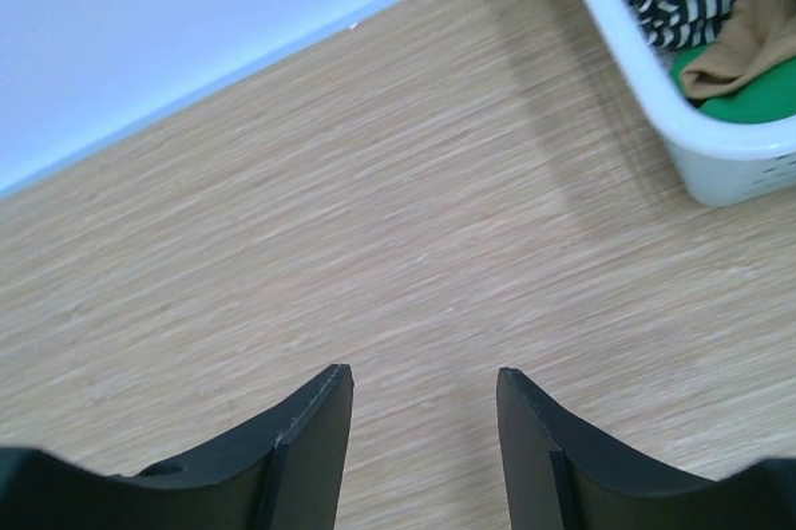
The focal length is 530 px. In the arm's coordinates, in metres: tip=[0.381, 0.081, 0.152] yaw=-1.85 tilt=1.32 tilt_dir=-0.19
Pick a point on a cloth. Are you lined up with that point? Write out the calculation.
Cloth: pixel (765, 32)
Spot straight below the gripper: (509, 462)
Error right in the picture ≈ 0.152 m
Error up in the picture ≈ 0.195 m
Picture right, in the arm's axes = (cos(yaw), sin(yaw)) = (cos(-1.85), sin(-1.85)) = (-0.276, -0.961)
Picture up, in the arm's axes = (-sin(yaw), cos(yaw)) = (0.961, -0.276)
Move = error right * picture right + error up * picture up = 0.152 * (-0.276, -0.961) + 0.195 * (0.961, -0.276) = (0.145, -0.200) m
Goal = tip + move = (0.381, 0.081) + (0.145, -0.200) = (0.526, -0.119) m
Distance to move = sqrt(0.145^2 + (-0.200)^2) = 0.247 m
Lined up (within 0.02 m)? 0.247 >= 0.02, so no
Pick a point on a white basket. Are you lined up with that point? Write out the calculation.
White basket: pixel (732, 173)
Spot straight below the gripper: (509, 462)
Error right in the picture ≈ 0.118 m
Error up in the picture ≈ 0.113 m
Picture right, in the arm's axes = (cos(yaw), sin(yaw)) = (cos(-1.85), sin(-1.85)) = (-0.276, -0.961)
Picture up, in the arm's axes = (-sin(yaw), cos(yaw)) = (0.961, -0.276)
Move = error right * picture right + error up * picture up = 0.118 * (-0.276, -0.961) + 0.113 * (0.961, -0.276) = (0.076, -0.145) m
Goal = tip + move = (0.381, 0.081) + (0.076, -0.145) = (0.457, -0.064) m
Distance to move = sqrt(0.076^2 + (-0.145)^2) = 0.164 m
Lined up (within 0.02 m)? 0.164 >= 0.02, so no
